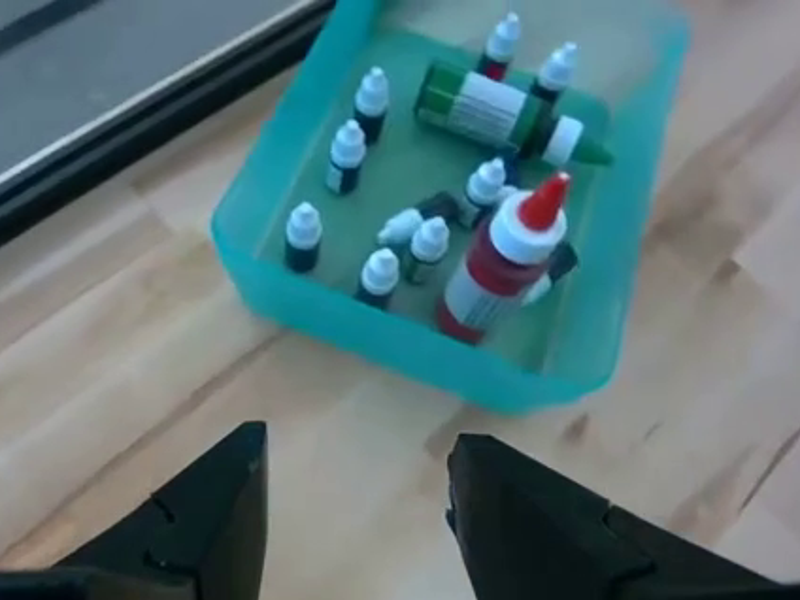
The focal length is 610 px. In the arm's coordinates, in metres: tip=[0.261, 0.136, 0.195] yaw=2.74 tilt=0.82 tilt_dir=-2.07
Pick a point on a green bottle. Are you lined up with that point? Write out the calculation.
Green bottle: at (495, 110)
Going straight down, the gripper lands at: (294, 574)
Gap right in the picture: about 0.109 m
Gap up in the picture: about 0.244 m
Picture right, in the arm's axes = (cos(yaw), sin(yaw)) = (cos(2.74), sin(2.74)) = (-0.920, 0.391)
Picture up, in the arm's axes = (-sin(yaw), cos(yaw)) = (-0.391, -0.920)
Move = gap right * picture right + gap up * picture up = 0.109 * (-0.920, 0.391) + 0.244 * (-0.391, -0.920) = (-0.196, -0.182) m
Target = tip + move = (0.261, 0.136) + (-0.196, -0.182) = (0.065, -0.046) m
Distance to move = sqrt((-0.196)^2 + (-0.182)^2) = 0.267 m
Lined up (within 0.02 m)? 0.267 >= 0.02, so no
